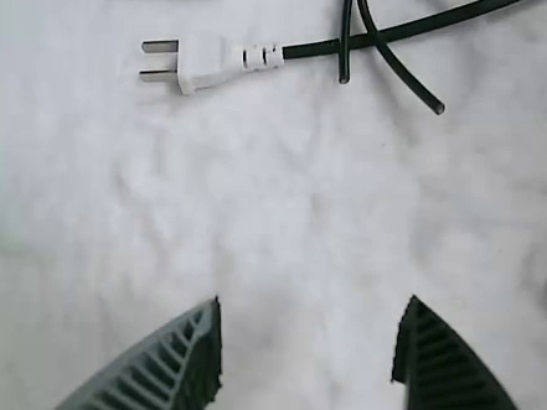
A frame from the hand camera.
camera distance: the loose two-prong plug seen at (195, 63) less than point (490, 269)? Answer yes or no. No.
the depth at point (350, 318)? 174 mm.
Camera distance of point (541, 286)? 167 mm.
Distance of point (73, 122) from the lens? 216 mm.
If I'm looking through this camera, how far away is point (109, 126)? 212 mm.
